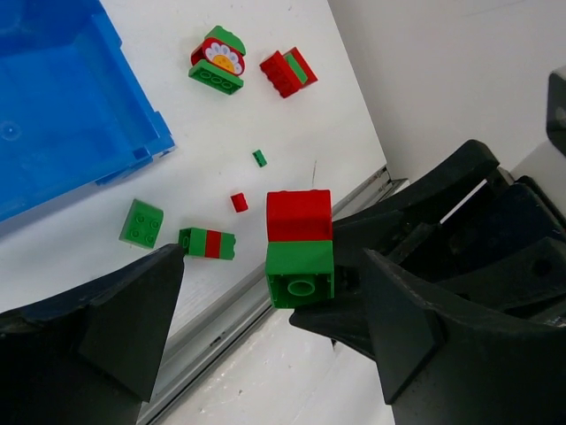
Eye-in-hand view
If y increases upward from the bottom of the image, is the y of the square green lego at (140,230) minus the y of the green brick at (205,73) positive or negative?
negative
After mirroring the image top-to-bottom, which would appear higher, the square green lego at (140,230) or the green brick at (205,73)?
the square green lego
